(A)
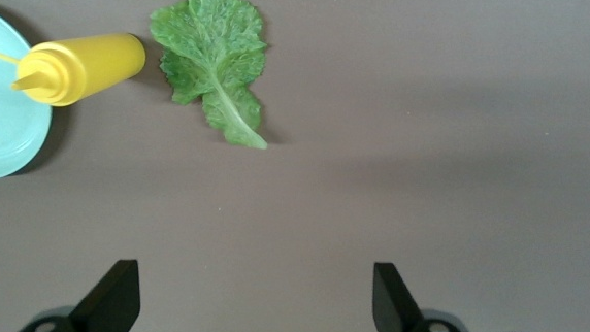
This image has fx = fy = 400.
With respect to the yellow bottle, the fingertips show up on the right side of the frame.
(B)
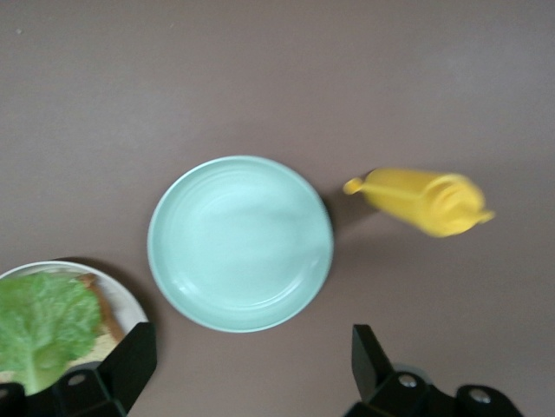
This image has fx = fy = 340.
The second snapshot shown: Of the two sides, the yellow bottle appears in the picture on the right.
